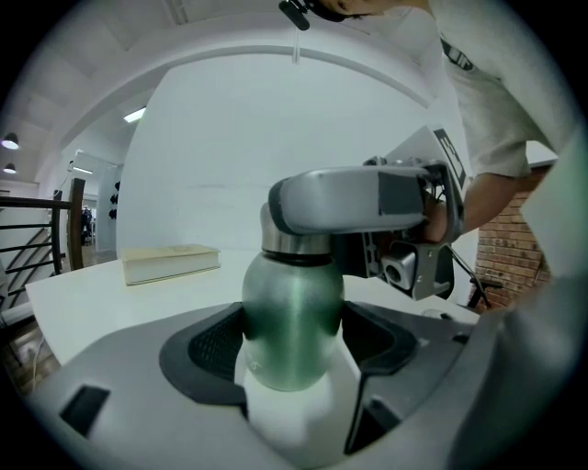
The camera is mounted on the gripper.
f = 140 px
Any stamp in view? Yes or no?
No
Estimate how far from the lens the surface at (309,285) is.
6.3 cm
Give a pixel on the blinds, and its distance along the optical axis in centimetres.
No blinds visible
